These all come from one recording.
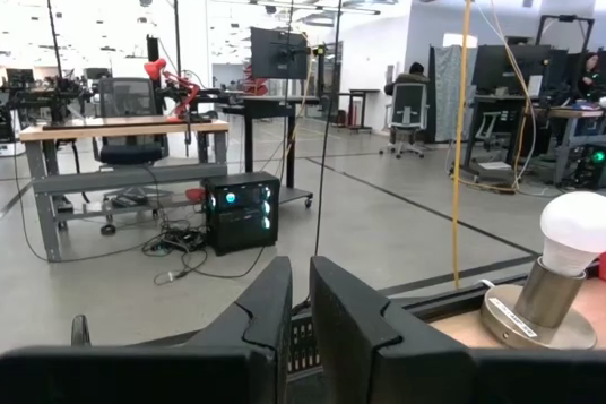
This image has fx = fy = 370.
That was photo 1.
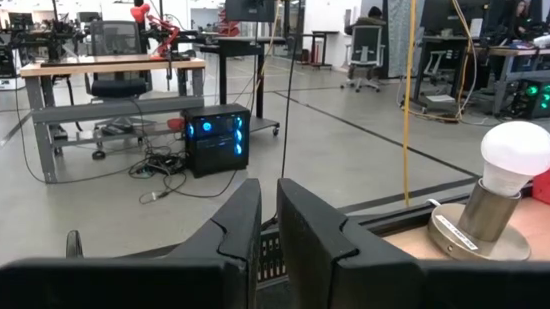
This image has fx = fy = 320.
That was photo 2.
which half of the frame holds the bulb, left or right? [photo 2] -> Right
